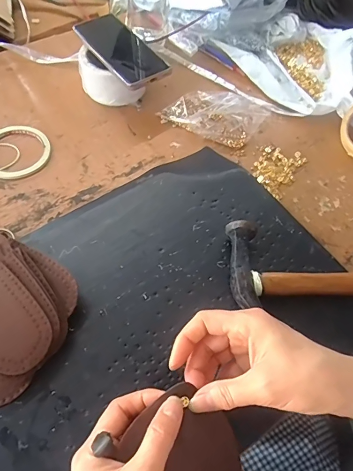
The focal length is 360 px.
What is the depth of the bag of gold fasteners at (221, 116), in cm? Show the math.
Opposite edges: (159, 114), (270, 113)
True size ≈ 17.1 cm
Size in the image = √((270 - 159)² + (114 - 113)²) = 111 px
Depth = focal length · true size / size in the image = 360 · 17.1 / 111 = 55.5 cm
